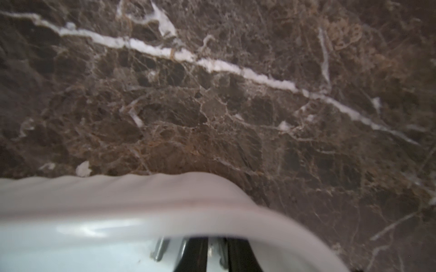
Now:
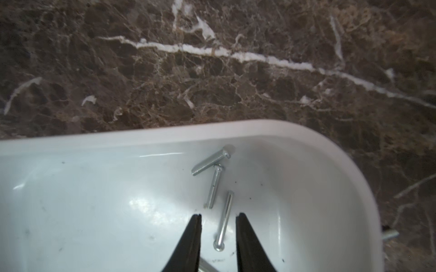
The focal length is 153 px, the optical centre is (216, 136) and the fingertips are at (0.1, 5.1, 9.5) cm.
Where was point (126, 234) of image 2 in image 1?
out of view
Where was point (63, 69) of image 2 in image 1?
out of view
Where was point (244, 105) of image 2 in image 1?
[211, 128]
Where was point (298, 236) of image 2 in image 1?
out of view
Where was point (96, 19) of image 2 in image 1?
out of view
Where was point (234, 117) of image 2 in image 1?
[196, 143]
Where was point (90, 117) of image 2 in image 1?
out of view
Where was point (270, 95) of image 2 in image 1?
[244, 118]
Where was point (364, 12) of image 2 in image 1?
[355, 29]
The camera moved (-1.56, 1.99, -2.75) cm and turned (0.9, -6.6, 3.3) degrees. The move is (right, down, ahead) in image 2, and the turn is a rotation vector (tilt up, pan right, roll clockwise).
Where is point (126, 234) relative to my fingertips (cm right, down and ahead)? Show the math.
In image 1: out of view, so can't triangulate
Depth ≈ 12.6 cm
Right of the camera ≈ -7.4 cm
Down from the camera ≈ 7.5 cm
Offset = (right, down, depth) − fingertips = (-7.4, 7.5, 12.6) − (0.1, 5.1, 9.5) = (-7.5, 2.4, 3.1) cm
If I closed now, would that point be between the fingertips? no
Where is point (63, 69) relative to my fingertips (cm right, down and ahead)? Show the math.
In image 1: out of view, so can't triangulate
Depth ≈ 12.3 cm
Right of the camera ≈ -12.3 cm
Down from the camera ≈ -5.1 cm
Offset = (right, down, depth) − fingertips = (-12.3, -5.1, 12.3) − (0.1, 5.1, 9.5) = (-12.4, -10.2, 2.8) cm
If I closed now, would that point be between the fingertips? no
